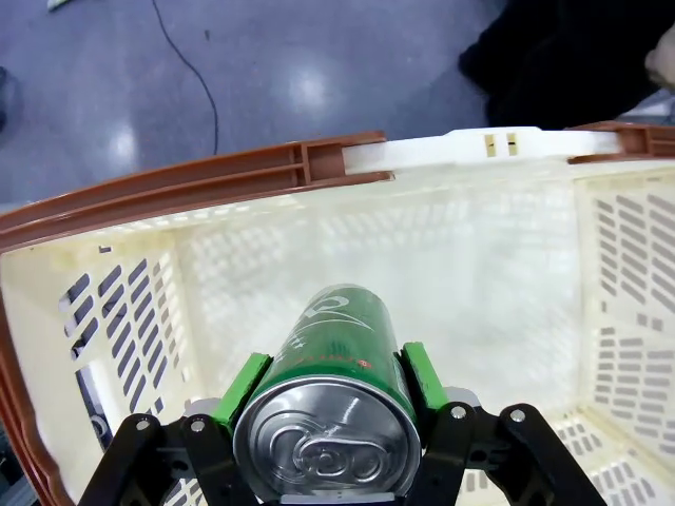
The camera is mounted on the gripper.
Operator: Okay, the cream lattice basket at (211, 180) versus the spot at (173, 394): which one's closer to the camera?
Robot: The cream lattice basket at (211, 180) is the nearer one.
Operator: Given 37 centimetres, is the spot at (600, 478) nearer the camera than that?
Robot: Yep
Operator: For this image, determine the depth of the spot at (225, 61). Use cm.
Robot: It's 90.0 centimetres away.
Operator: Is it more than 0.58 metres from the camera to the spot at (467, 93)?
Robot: Yep
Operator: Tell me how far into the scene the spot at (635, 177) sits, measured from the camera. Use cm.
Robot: Its depth is about 21.8 centimetres.
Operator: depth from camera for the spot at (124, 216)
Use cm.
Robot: About 9.8 centimetres.
